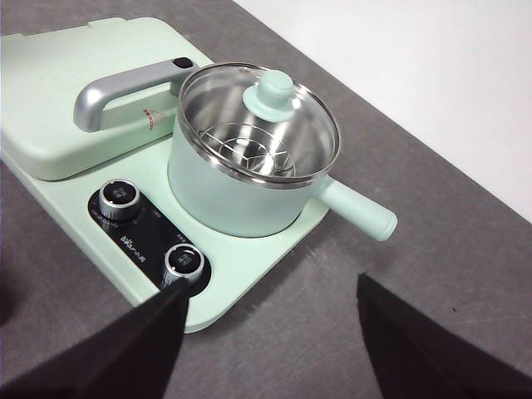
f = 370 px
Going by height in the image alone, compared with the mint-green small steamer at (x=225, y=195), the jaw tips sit lower.
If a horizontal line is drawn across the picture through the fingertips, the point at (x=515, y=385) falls below it.
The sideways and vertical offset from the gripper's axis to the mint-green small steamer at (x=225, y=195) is 4.1 centimeters to the left and 4.3 centimeters down.
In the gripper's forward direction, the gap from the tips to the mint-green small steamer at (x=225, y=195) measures 19.8 centimeters.
